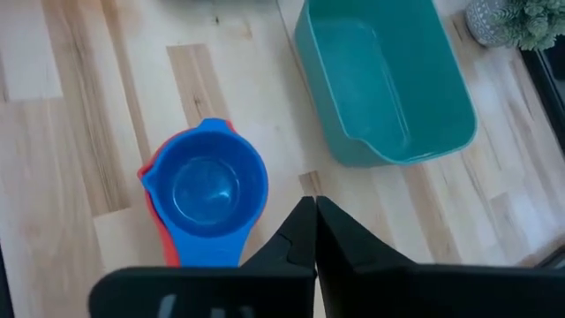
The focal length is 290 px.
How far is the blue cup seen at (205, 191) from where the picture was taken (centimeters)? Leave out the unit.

23.5

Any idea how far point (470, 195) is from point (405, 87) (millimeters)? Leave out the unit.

177

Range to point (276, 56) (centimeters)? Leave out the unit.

31.3

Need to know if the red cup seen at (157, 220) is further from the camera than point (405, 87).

Nope.

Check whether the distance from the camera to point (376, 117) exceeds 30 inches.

Nope.

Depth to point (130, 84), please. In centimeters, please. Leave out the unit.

24.8

